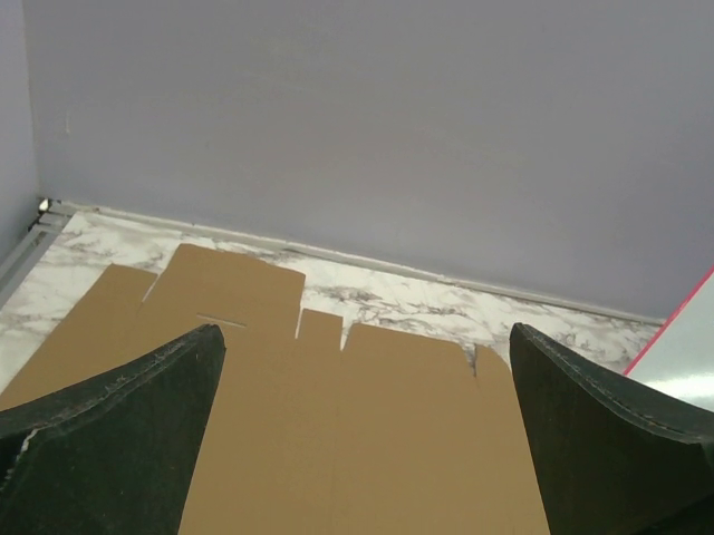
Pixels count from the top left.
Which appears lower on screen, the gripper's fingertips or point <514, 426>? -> point <514, 426>
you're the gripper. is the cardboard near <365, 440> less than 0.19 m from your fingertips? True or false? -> false
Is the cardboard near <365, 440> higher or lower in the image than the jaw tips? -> lower
